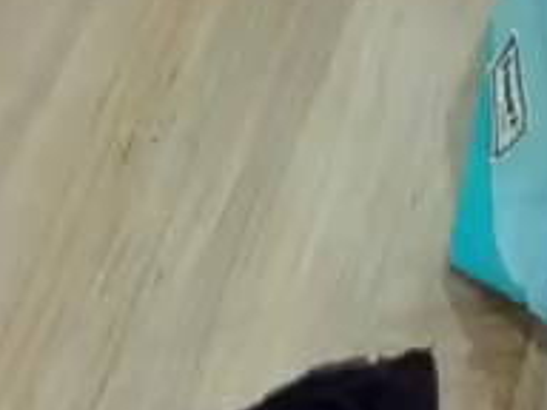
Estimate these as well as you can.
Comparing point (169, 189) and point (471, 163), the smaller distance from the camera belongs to point (471, 163).
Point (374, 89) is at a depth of 349 mm.
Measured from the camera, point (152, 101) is 366 mm away.
